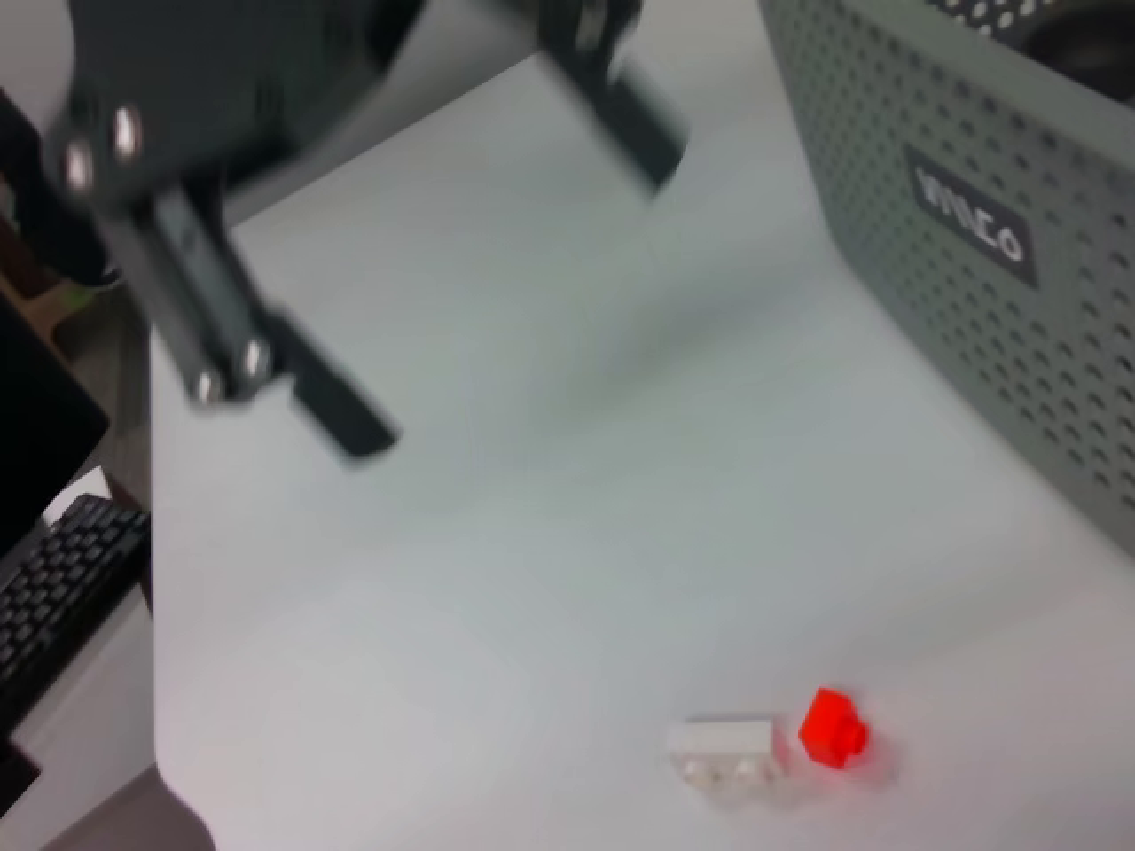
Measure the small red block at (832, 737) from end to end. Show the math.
Real size ≈ 1.9 cm
Edge pixels: (821, 763), (850, 699)
Apparent size = √((850 - 821)² + (763 - 699)²) = 70 px
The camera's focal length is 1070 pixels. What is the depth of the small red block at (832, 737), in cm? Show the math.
Distance from the camera = focal length × real size / apparent size = 1070 × 1.9 / 70 = 29.0 cm
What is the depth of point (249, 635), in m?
0.433
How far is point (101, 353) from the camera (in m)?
2.319
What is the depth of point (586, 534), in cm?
39.4
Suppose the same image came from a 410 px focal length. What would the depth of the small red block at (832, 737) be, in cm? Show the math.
Distance from the camera = focal length × real size / apparent size = 410 × 1.9 / 70 = 11.1 cm
